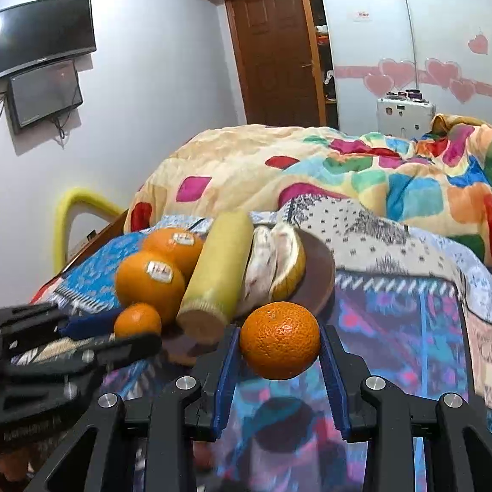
The side of the image the patterned cloth at [485, 187] must move toward to reach the small orange at [279, 336] is the left.
the location of the patterned cloth at [485, 187] relative to the dark round plate at [312, 293], in camera left/right, up/down, forward/back: 400 millimetres right, 187 millimetres up and 192 millimetres forward
Looking at the image, the patterned cloth at [485, 187] is positioned relative to the small orange at [279, 336] in this vertical direction: up.
toward the patterned cloth at [485, 187], the camera-relative depth direction for the small orange at [279, 336]: farther
